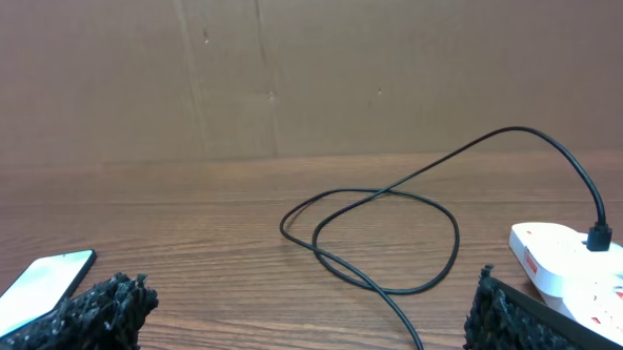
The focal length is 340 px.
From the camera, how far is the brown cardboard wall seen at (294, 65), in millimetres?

583 millimetres

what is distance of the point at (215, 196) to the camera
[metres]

0.543 metres

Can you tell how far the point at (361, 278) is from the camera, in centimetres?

33.2 centimetres

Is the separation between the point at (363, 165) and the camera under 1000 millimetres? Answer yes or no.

yes

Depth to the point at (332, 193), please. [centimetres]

51.2 centimetres

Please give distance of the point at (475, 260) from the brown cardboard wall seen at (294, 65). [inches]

16.1 inches

